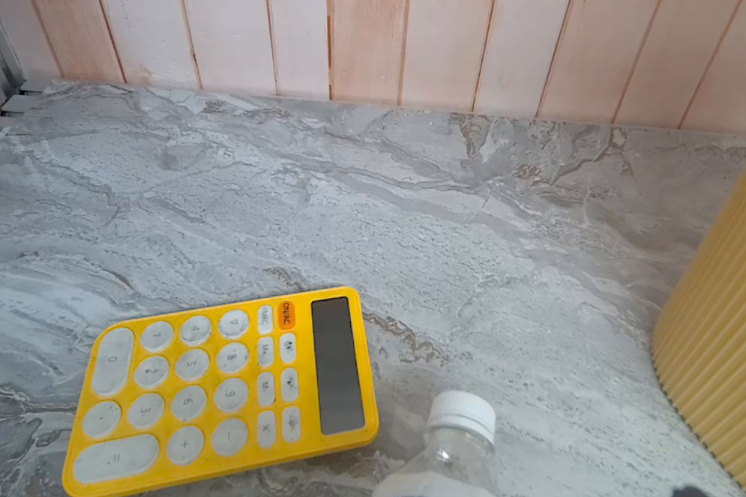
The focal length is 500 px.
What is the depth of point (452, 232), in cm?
34.8
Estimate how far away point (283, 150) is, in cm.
38.8
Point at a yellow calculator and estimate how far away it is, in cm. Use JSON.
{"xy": [240, 385], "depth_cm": 24.5}
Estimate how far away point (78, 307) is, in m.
0.282
